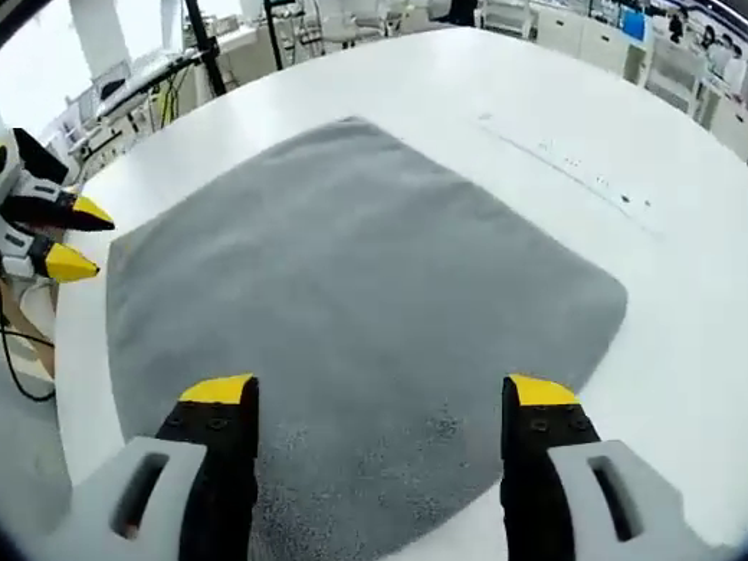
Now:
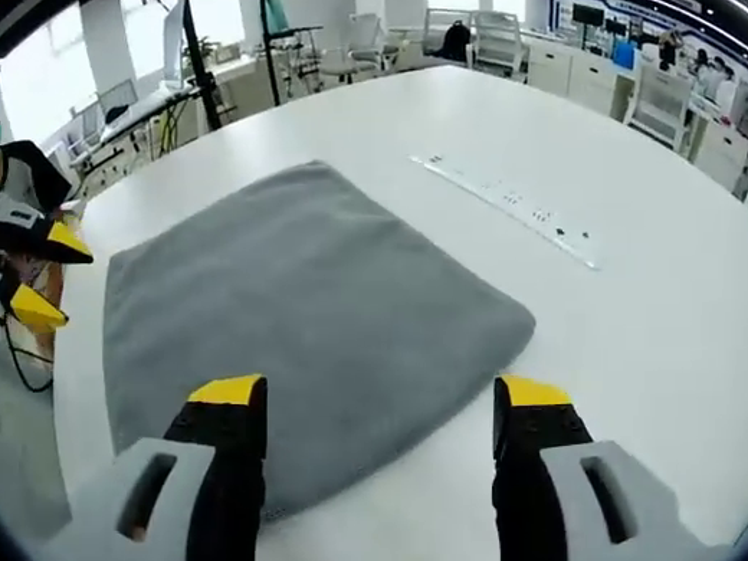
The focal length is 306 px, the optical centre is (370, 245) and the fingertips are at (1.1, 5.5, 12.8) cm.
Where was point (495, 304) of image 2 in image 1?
[588, 277]
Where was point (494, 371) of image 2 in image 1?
[594, 353]
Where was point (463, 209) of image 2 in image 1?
[528, 171]
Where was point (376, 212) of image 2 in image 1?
[436, 171]
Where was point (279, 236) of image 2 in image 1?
[319, 202]
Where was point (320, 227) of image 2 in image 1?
[368, 190]
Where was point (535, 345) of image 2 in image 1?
[628, 320]
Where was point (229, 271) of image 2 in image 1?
[259, 247]
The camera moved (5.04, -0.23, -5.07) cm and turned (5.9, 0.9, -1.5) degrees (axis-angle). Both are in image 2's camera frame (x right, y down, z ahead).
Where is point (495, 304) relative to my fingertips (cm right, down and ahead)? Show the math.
Same point in image 1: (588, 277)
Lens distortion: too large to triangulate
Depth by eye: about 23.2 cm
Right of the camera: about 10.2 cm
Down from the camera: about 4.8 cm
Offset = (right, down, depth) - fingertips = (10.2, 4.8, 23.2) - (1.1, 5.5, 12.8) = (9.1, -0.7, 10.4) cm
Would closing now pinch that exact spot? no
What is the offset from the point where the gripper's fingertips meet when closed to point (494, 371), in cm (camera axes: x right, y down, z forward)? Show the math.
Same point in image 1: (594, 353)
Lens distortion: too large to triangulate
Depth by eye: about 19.1 cm
Right of the camera: about 8.8 cm
Down from the camera: about 9.0 cm
Offset = (right, down, depth) - fingertips = (8.8, 9.0, 19.1) - (1.1, 5.5, 12.8) = (7.7, 3.5, 6.3) cm
Would closing now pinch that exact spot? no
